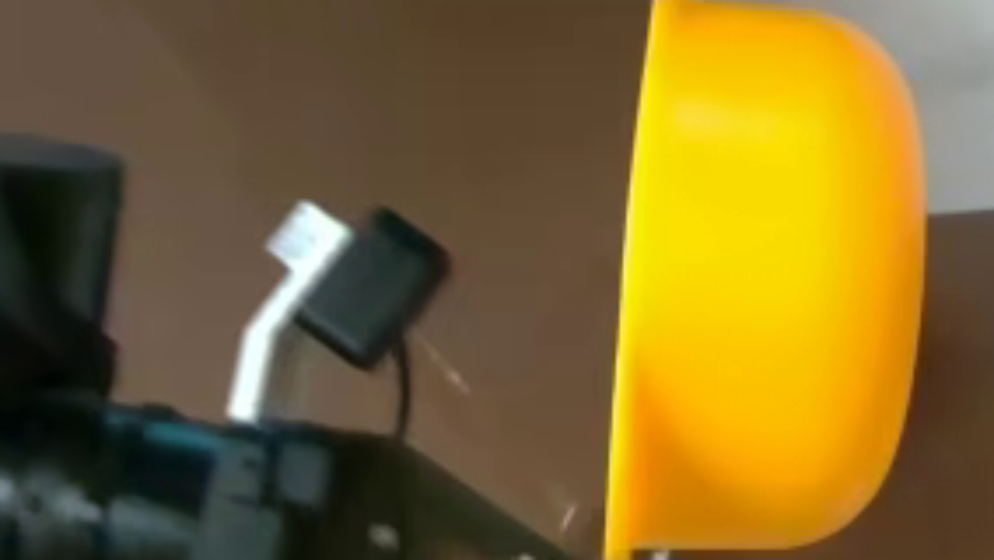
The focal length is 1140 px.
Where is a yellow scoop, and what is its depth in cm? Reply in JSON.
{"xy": [775, 225], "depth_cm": 10.4}
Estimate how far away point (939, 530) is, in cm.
62.7
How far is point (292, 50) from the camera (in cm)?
97.2
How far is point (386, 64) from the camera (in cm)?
99.3
